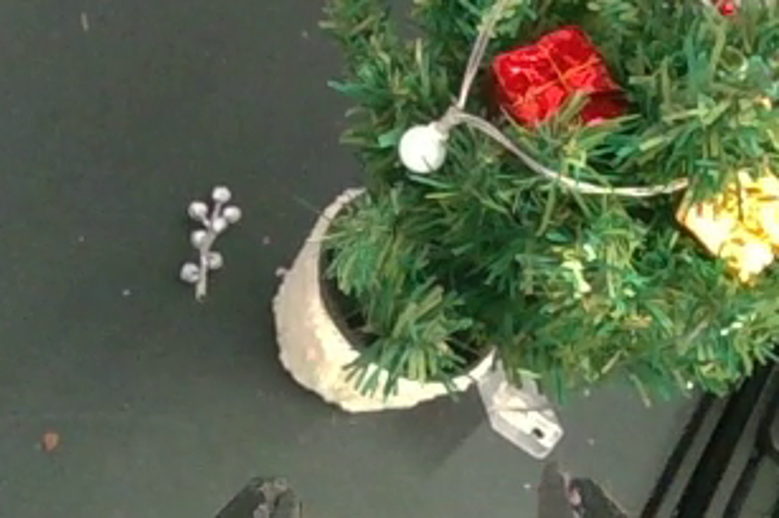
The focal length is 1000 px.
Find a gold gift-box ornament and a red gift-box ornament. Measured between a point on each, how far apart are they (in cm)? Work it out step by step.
Gold gift-box ornament: pixel (749, 227), depth ≈ 32.4 cm
Red gift-box ornament: pixel (556, 69), depth ≈ 32.0 cm
Gap in the image plane ≈ 8.1 cm
Depth gap = 32.4 - 32.0 = 0.4 cm
Straight-line distance = sqrt(gap in the image plane^2 + depth gap^2) = sqrt(8.1^2 + 0.4^2) = 8.1 cm
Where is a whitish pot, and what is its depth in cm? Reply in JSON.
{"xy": [313, 344], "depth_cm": 43.7}
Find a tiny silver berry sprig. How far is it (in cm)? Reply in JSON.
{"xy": [211, 217], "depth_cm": 49.7}
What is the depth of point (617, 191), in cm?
30.2
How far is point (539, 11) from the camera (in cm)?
34.2
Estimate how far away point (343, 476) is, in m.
0.471
